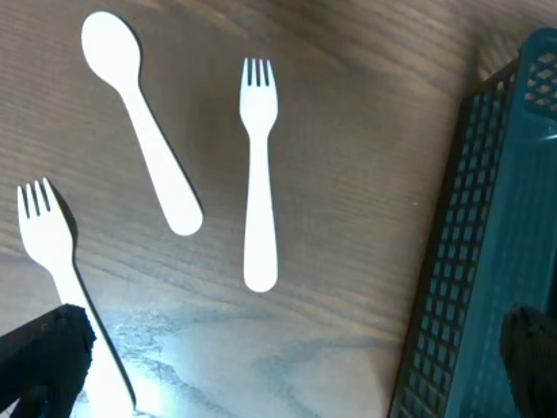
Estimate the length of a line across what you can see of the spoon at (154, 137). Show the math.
Real size ≈ 16.0 cm
Edges: (92, 13), (199, 227)
Size in pixels = √((199 - 92)² + (227 - 13)²) = 239 px
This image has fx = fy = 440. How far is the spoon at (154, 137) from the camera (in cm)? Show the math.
Distance from the camera = focal length · real size / size in pixels = 440 · 16.0 / 239 = 29.5 cm
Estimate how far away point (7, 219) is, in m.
0.271
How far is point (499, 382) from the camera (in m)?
0.317
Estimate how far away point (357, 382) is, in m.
0.301
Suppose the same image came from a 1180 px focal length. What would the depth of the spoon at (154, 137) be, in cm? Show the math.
Distance from the camera = focal length · real size / size in pixels = 1180 · 16.0 / 239 = 79.0 cm
